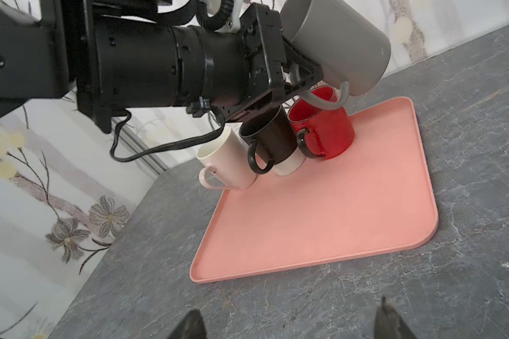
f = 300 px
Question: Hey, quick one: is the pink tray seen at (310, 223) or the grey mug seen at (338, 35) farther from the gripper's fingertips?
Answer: pink tray

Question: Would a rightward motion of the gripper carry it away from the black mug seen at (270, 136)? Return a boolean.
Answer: true

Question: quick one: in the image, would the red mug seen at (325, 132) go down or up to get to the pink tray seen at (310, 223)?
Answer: down

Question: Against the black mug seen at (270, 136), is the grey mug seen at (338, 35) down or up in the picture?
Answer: up

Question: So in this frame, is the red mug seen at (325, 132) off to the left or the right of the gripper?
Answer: right

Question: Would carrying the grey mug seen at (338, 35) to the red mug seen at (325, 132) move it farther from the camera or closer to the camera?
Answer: farther

